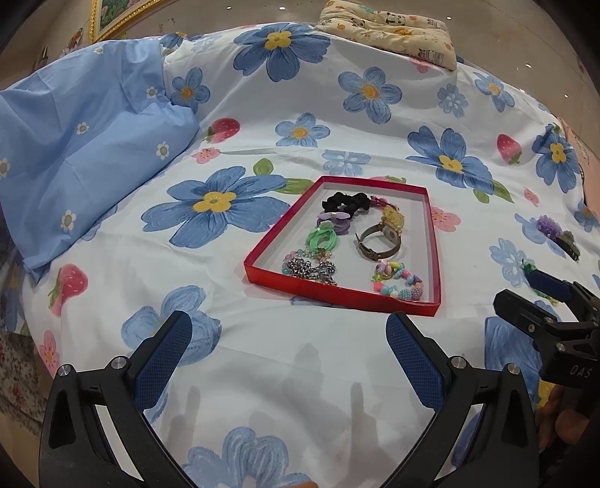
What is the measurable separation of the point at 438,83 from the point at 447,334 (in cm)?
69.3

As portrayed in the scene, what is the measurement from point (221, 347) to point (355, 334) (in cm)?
10.0

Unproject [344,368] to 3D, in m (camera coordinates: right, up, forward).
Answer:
(0.038, -0.082, 0.138)

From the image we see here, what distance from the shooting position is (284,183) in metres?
0.45

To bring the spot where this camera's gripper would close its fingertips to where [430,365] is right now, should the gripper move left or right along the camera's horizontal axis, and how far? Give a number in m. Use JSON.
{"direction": "right", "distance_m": 0.052}

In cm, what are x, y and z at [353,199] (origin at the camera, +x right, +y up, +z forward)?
(10.4, 7.7, 35.9)

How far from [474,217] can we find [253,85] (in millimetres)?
640

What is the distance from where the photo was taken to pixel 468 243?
0.909 ft

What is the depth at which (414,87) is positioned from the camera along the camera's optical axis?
0.47 metres

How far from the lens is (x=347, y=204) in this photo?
0.37m

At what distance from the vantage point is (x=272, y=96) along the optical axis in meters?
0.55

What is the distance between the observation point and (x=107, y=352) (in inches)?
6.78

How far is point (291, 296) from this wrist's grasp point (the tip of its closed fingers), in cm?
10.6

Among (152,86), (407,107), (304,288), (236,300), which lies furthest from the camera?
(152,86)

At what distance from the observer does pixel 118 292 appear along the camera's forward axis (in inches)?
9.33

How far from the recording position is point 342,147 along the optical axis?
0.54 m

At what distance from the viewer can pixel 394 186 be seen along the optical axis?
0.40 metres

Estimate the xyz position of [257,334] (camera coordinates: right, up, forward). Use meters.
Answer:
(-0.024, -0.064, 0.161)

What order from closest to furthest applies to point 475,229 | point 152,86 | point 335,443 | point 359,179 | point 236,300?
1. point 335,443
2. point 236,300
3. point 475,229
4. point 359,179
5. point 152,86

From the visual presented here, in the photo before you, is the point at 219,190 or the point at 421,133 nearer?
the point at 219,190

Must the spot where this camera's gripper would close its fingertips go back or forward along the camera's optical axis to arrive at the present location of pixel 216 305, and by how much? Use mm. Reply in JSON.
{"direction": "forward", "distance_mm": 57}

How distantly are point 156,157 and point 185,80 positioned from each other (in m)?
0.32

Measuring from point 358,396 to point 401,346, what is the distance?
0.06 metres

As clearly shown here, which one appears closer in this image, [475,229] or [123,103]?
[475,229]

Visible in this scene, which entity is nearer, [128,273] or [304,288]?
[304,288]

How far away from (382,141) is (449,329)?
1.769 ft

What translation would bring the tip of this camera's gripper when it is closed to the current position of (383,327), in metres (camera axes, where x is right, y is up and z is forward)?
(0.074, -0.029, 0.033)
